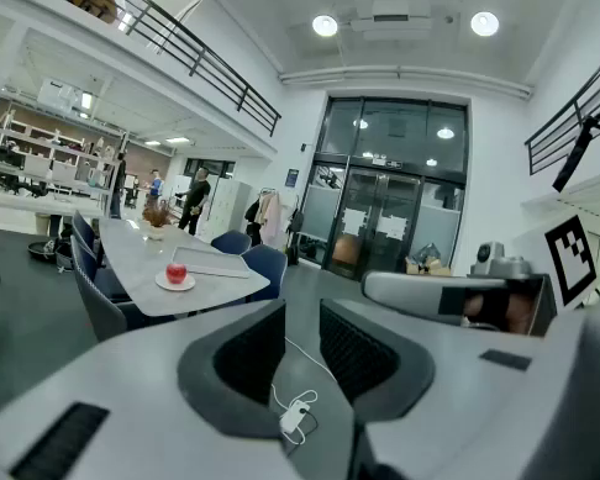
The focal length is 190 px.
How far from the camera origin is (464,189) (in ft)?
9.70

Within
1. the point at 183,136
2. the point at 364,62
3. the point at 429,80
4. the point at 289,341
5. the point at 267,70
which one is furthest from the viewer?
the point at 183,136

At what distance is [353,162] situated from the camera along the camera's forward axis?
387.2cm

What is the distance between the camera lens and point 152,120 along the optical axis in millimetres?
3411

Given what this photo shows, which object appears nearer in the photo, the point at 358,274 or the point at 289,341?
the point at 289,341

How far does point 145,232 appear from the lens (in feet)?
3.39

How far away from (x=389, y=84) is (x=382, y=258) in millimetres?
3942

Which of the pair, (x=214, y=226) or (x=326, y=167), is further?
(x=214, y=226)

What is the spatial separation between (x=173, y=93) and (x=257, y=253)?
286.8 centimetres

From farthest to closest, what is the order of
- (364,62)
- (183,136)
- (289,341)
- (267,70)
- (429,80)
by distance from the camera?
(183,136)
(267,70)
(364,62)
(429,80)
(289,341)

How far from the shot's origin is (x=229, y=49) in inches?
98.40

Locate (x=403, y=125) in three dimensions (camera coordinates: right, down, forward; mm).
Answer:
(2383, -2562, 3426)

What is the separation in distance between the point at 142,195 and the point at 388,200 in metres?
7.83

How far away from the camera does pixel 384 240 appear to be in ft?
12.10

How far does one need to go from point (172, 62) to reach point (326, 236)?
4.50m

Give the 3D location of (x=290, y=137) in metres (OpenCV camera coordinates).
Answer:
(-0.243, -2.601, 4.286)

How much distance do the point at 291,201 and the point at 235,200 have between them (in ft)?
4.93

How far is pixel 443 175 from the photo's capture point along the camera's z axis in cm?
308.4

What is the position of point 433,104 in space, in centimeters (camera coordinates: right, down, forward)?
(313.8, -303.3, 303.9)

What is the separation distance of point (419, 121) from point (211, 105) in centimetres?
437.6

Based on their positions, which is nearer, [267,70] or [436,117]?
[436,117]

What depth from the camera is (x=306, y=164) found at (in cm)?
411.2

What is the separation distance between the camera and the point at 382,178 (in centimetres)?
367.0
